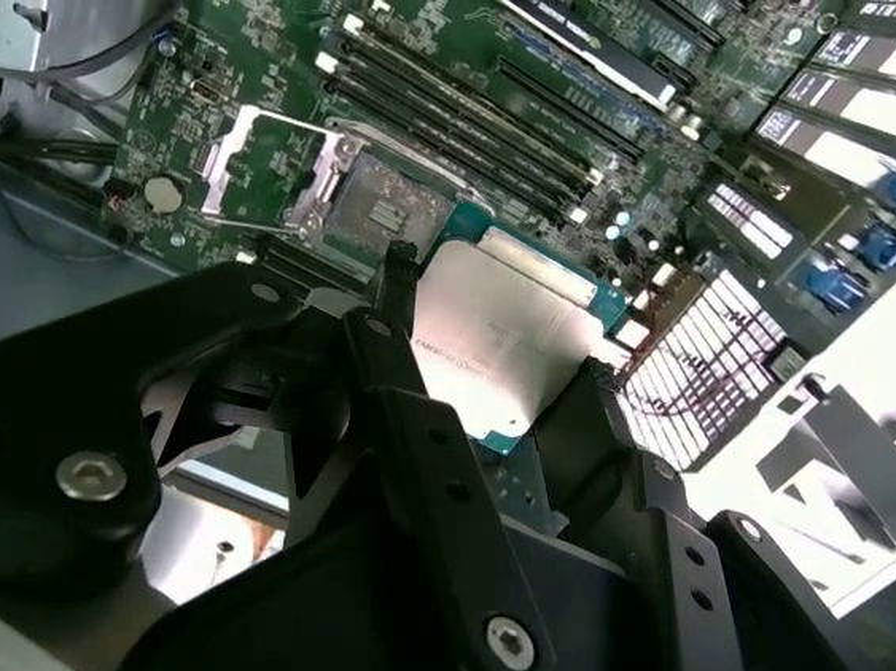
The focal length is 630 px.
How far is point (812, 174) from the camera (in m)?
0.266
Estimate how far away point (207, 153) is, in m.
0.337
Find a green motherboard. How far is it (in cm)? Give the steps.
Position in the image: (328, 126)
Edge pixels: (123, 139), (740, 139)
Size in the image = 740 - 123 = 617 px
Physical size ≈ 32.7 cm
Distance from the camera = focal length * physical size / size in the image = 630 * 32.7 / 617 = 33.4 cm
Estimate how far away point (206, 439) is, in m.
0.100
